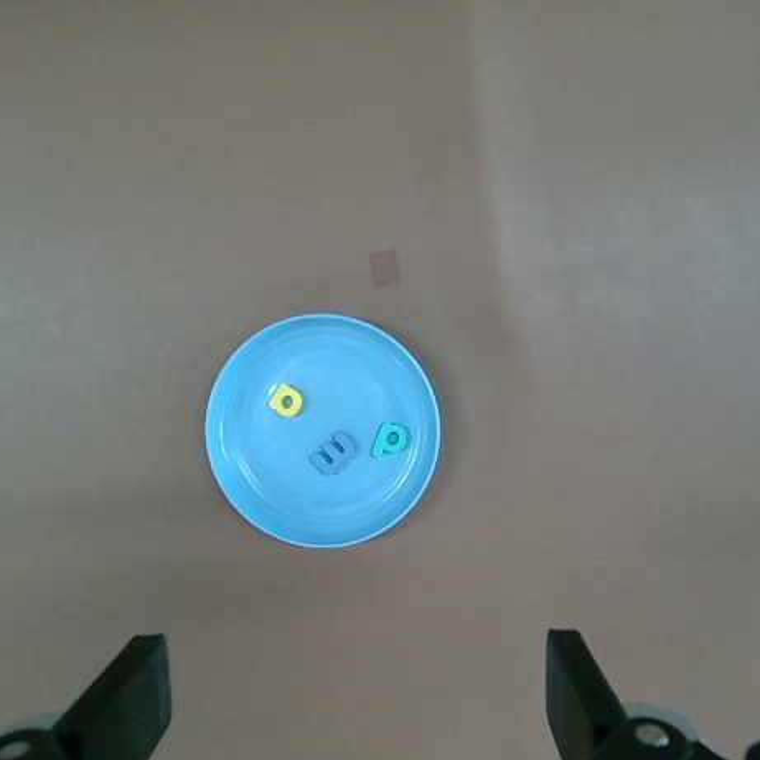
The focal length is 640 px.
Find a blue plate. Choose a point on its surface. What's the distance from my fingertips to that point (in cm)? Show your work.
Where the fingertips would meet: at (360, 644), depth ≈ 16.4 cm
Blue plate: at (248, 478), depth ≈ 55.5 cm
Forward = object depth - fingertip depth = 55.5 - 16.4 = 39.1 cm
Right of the fingertips ≈ -12.2 cm
Down from the fingertips ≈ 0.4 cm
Distance = √(forward² + right² + down²) = √(39.1² + (-12.2)² + 0.4²) = 41.0 cm
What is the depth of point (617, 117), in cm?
53.6
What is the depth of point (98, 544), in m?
0.572
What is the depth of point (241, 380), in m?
0.545
